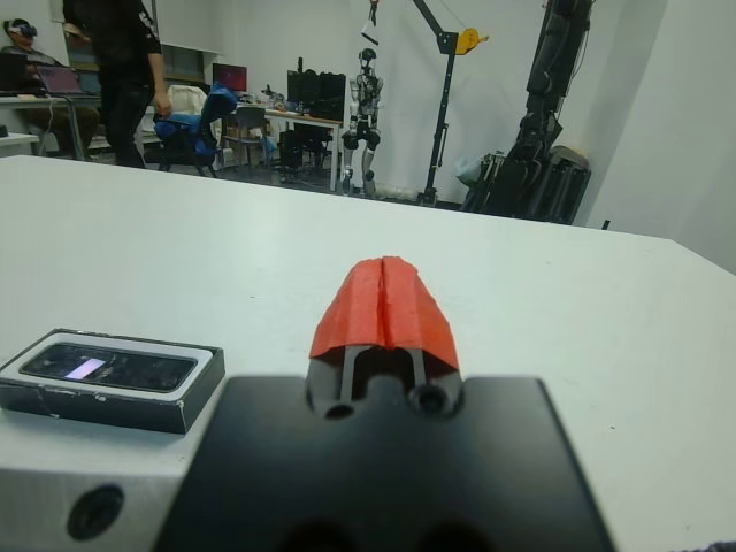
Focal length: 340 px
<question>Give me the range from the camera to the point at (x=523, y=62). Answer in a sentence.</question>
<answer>That's 264.8 centimetres.</answer>
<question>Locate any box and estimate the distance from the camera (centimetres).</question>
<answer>(x=196, y=385), 18.2 centimetres</answer>
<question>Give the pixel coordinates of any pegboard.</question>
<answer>I'd need a view that shows the pegboard, and this one doesn't.</answer>
